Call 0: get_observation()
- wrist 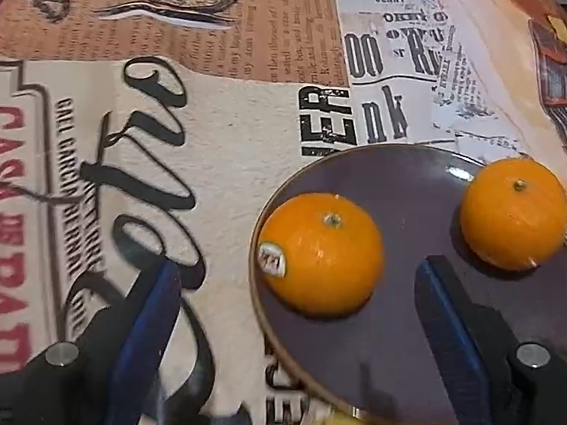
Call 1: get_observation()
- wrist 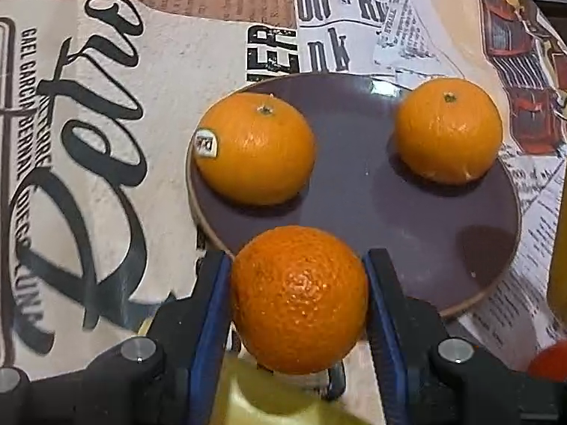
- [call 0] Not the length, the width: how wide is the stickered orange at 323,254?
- Around 2.5 inches, I'd say.
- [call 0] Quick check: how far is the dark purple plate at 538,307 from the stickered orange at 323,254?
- Around 5.4 inches.
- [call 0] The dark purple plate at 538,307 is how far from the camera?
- The dark purple plate at 538,307 sits about 9.0 inches away.
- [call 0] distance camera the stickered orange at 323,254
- It's 8.0 inches away.
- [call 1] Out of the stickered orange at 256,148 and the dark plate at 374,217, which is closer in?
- The stickered orange is closer.
